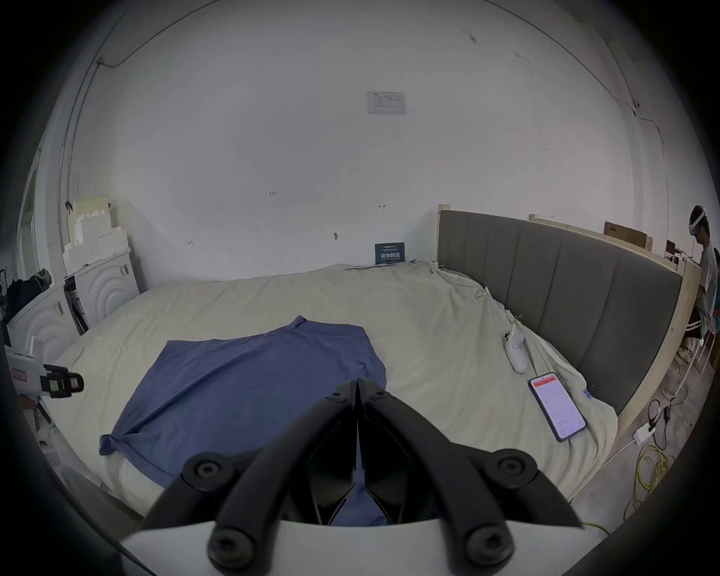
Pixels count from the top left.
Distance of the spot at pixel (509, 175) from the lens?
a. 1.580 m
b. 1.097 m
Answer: b
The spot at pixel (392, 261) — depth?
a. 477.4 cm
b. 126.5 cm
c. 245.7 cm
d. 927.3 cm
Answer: b
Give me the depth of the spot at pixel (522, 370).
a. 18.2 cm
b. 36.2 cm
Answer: b
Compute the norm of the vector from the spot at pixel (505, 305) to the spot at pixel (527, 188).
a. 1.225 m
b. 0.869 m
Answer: a
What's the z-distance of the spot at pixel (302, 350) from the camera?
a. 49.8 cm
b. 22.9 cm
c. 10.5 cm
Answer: a
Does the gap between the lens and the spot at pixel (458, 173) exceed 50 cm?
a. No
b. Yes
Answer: b
